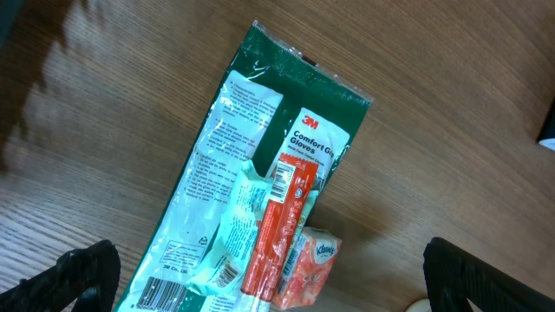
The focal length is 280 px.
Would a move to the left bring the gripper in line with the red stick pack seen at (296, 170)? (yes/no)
No.
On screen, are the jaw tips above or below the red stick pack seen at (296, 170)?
Below.
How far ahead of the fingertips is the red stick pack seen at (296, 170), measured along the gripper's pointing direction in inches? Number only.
5.1
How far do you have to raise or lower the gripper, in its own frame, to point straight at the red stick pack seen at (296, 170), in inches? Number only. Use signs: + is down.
1.5
